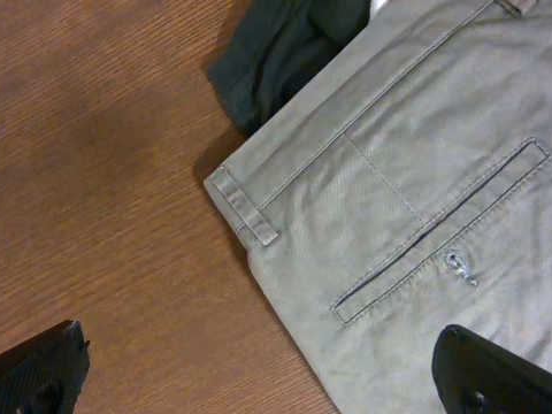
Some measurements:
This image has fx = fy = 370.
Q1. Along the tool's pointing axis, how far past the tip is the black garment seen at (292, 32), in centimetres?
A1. 17.4 cm

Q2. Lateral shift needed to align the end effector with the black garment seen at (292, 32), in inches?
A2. 0.7 in right

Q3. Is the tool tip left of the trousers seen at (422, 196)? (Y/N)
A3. Y

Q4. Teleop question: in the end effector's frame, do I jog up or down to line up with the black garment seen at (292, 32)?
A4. up

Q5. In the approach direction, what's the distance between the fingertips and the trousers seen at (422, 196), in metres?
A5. 0.115 m

